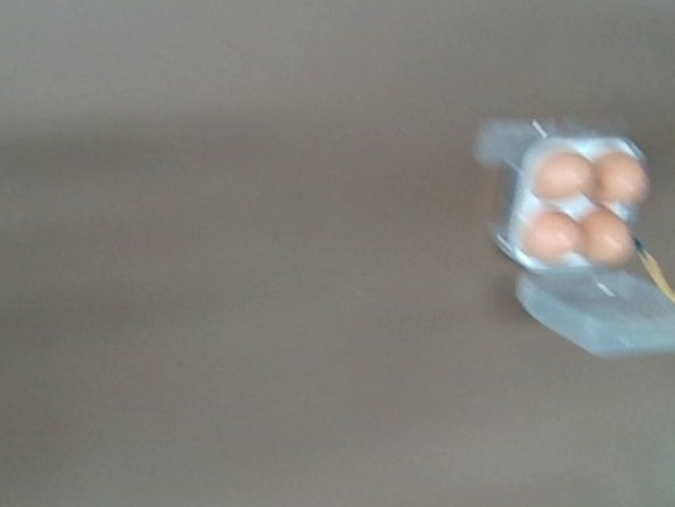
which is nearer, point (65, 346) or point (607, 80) point (65, 346)
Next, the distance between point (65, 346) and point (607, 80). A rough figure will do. about 18 inches
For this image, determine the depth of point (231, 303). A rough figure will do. about 22 inches
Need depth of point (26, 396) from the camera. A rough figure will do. about 20 inches
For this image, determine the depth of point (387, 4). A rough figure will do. about 21 inches
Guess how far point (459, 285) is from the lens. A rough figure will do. about 25 inches
